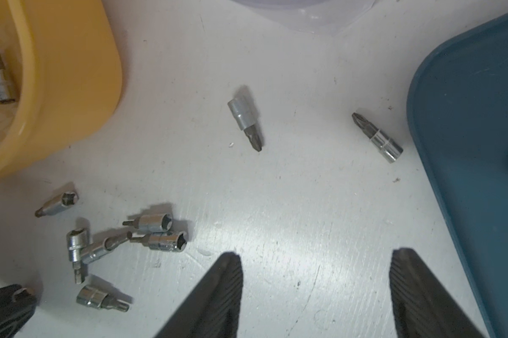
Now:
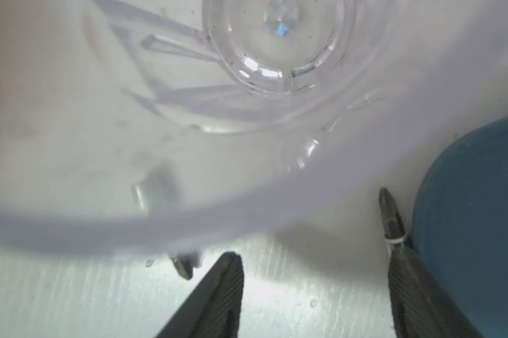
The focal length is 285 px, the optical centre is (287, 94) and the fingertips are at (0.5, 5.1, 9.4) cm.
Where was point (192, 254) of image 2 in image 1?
[261, 138]
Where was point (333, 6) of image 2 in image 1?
out of view
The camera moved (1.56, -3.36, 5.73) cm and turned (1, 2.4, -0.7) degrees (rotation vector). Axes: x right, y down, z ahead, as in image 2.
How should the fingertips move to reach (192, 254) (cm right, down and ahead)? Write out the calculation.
Match in image 1: (261, 138)
Lens distortion: small
With the camera's turn undone = (261, 138) rotated by (-1, -2.4, 0.7) degrees = (248, 143)
Disparity in y = 143 − 254 = -111 px
Pixels from centre = 143 − 94 = 49 px
Depth = (focal length × move down − pixels from centre × move ahead) / disparity = (285 × (-3.36) − 49 × 5.73) / (-111) = (-957.6 − 280.77) / (-111) = -1238.37 / (-111) = 11.2 cm
Right of the camera ≈ -3.7 cm
Down from the camera ≈ 5.9 cm
Offset = (right, down, depth) − fingertips = (-3.7, 5.9, 11.2) − (0.5, 5.1, 9.4) = (-4.2, 0.8, 1.8) cm
If I closed now, would that point be between the fingertips? maybe
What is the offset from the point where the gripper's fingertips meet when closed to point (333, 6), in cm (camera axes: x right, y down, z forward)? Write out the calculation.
Match in image 1: out of view, so can't triangulate
Depth ≈ 11.1 cm
Right of the camera ≈ 1.8 cm
Down from the camera ≈ -3.2 cm
Offset = (right, down, depth) − fingertips = (1.8, -3.2, 11.1) − (0.5, 5.1, 9.4) = (1.3, -8.3, 1.7) cm
If I closed now, would that point be between the fingertips? no
